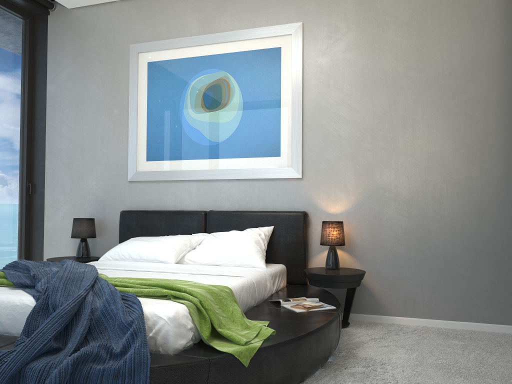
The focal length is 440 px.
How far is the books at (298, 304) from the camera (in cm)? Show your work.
Edges: (269, 300), (335, 308)
True size ~ 45.4 cm
Size in the image = sqrt((335 - 269)**2 + (308 - 300)**2) = 66 px
Distance from the camera = focal length * true size / size in the image = 440 * 45.4 / 66 = 302.7 cm
